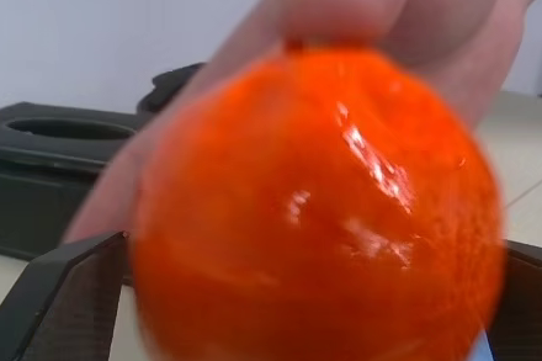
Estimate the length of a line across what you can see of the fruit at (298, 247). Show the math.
Actual size ≈ 6.3 cm
Endpoints: (132, 257), (500, 236)
Size in the image = sqrt((500 - 132)^2 + (257 - 236)^2) = 369 px
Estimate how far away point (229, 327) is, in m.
0.073
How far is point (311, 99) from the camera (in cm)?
7.1
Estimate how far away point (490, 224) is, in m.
0.081
